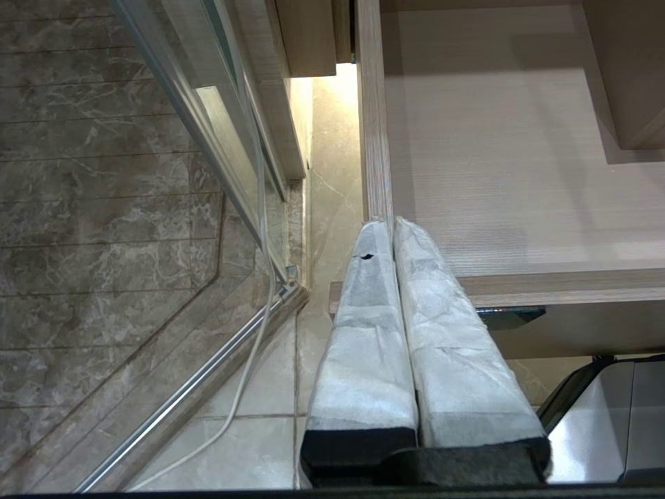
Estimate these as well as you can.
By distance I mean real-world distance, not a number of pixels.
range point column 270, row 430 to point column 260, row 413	1.7 cm.
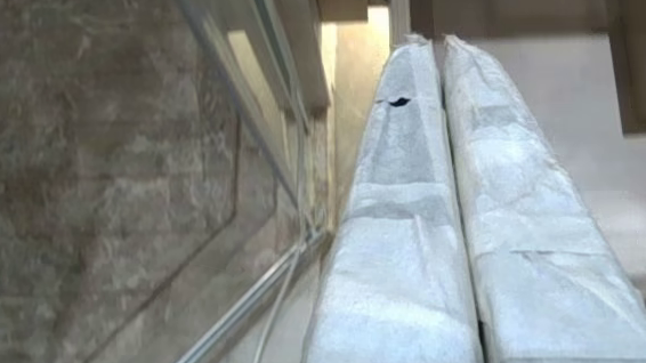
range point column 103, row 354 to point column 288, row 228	17.7 cm.
